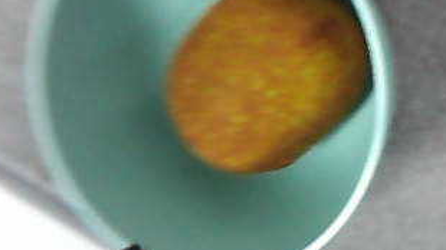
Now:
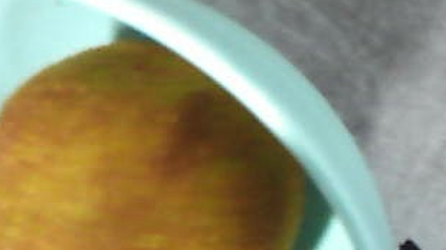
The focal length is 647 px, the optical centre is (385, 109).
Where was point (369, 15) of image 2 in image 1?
out of view
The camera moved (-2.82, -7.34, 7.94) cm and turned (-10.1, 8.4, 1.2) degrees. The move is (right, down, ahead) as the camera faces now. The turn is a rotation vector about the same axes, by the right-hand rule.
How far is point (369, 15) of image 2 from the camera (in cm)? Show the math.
Same point in image 1: out of view, so can't triangulate
Depth ≈ 12.9 cm
